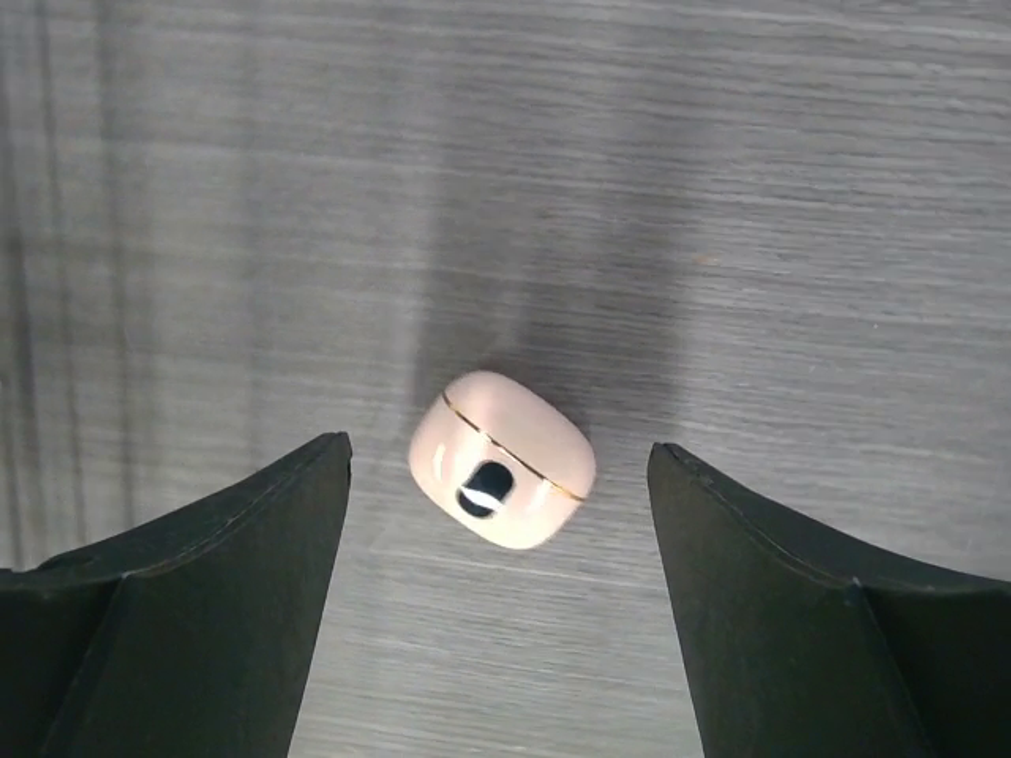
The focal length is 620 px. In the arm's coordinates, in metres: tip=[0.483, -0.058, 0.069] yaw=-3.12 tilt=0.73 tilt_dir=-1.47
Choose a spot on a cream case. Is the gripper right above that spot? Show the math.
Cream case: pixel (499, 458)
Where the gripper would land: (505, 426)
Offset right in the image ≈ -0.001 m
Offset up in the image ≈ -0.009 m
Image right, in the arm's axes = (cos(yaw), sin(yaw)) = (cos(-3.12), sin(-3.12)) = (-1.000, -0.022)
Image up, in the arm's axes = (-sin(yaw), cos(yaw)) = (0.022, -1.000)
Move = offset right × image right + offset up × image up = -0.001 × (-1.000, -0.022) + (-0.009) × (0.022, -1.000) = (0.001, 0.009) m
Goal = tip + move = (0.483, -0.058) + (0.001, 0.009) = (0.484, -0.049) m
Distance to move = √(0.001² + 0.009²) = 0.009 m
Lined up (within 0.02 m)? 0.009 < 0.02, so yes
